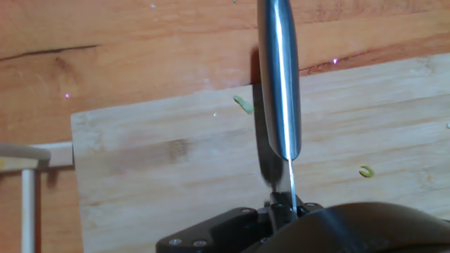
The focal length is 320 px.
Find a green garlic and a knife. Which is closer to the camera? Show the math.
Green garlic: pixel (243, 105), depth: about 21.5 cm
Knife: pixel (279, 83), depth: about 17.0 cm
Comparison: 17.0 < 21.5
Answer: knife
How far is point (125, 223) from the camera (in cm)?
19.9
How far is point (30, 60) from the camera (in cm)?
23.8
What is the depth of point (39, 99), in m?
0.233
